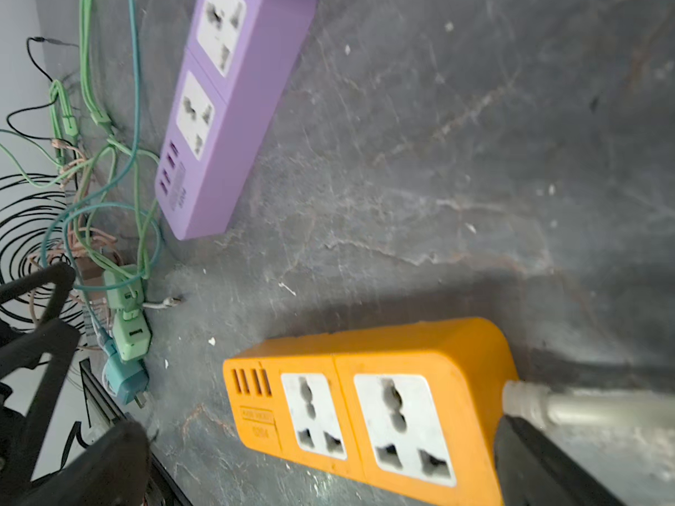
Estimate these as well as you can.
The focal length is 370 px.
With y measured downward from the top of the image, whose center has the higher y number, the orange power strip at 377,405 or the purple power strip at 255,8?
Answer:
The orange power strip
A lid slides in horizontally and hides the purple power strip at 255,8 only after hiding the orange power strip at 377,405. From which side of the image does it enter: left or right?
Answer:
Right
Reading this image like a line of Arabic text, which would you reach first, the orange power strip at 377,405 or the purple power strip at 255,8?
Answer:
The orange power strip
